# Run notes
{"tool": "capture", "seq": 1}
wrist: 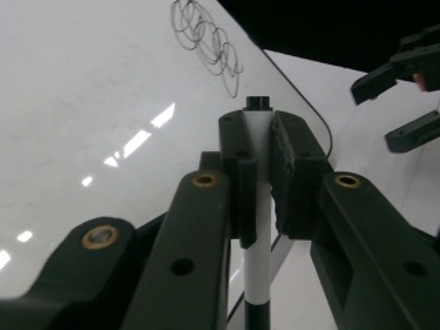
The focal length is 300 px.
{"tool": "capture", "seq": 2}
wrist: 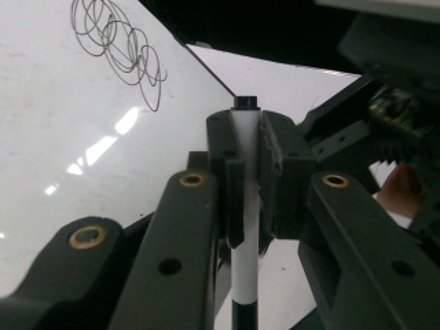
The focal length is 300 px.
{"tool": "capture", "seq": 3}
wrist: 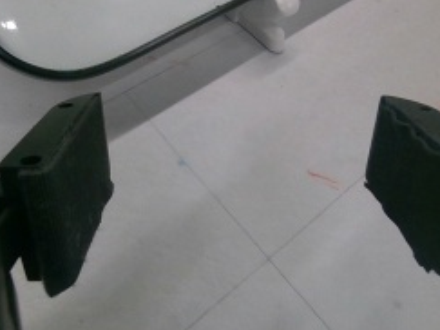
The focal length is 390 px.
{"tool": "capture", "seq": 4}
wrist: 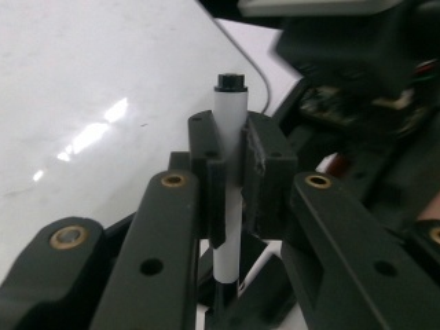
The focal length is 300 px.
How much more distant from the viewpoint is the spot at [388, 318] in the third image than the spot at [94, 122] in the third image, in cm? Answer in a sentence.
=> It's 3.7 centimetres deeper.
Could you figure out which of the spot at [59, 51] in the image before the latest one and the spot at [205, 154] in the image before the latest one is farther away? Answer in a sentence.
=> The spot at [205, 154] in the image before the latest one is further away.
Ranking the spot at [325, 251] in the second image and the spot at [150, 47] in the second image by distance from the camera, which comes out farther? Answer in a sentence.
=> I think the spot at [150, 47] in the second image.
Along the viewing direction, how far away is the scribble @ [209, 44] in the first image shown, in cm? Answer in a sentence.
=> Its depth is about 28.0 centimetres.
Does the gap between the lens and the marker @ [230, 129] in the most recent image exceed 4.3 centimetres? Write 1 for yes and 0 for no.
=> 1
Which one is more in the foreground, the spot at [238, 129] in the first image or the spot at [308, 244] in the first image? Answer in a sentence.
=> The closer one is the spot at [238, 129] in the first image.
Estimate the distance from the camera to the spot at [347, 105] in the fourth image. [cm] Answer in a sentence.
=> It's about 13.1 centimetres away.
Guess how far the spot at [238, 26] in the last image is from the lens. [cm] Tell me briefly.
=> Approximately 48.8 centimetres.
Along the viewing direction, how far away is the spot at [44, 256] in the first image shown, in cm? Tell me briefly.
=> Roughly 18.1 centimetres from the viewpoint.
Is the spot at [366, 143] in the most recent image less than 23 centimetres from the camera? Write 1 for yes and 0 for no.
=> 1
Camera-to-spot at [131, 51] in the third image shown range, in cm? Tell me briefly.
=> Depth: 14.2 centimetres.
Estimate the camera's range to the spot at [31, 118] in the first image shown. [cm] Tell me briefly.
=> Maybe 19.8 centimetres.
